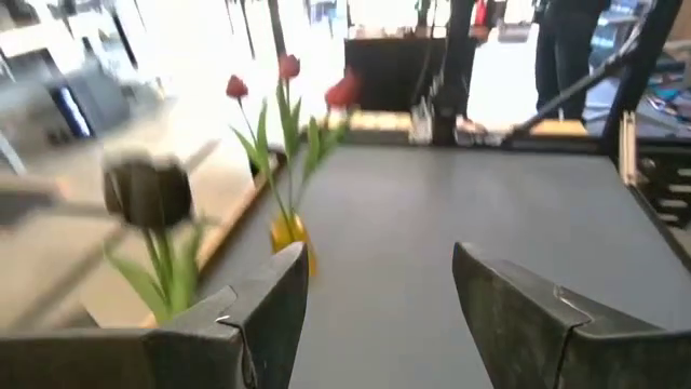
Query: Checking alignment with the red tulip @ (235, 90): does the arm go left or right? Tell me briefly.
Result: Measured against the claw, the red tulip @ (235, 90) lies left.
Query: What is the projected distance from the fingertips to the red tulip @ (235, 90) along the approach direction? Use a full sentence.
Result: For the fingertips to be even with the red tulip @ (235, 90), the arm must advance 407 mm.
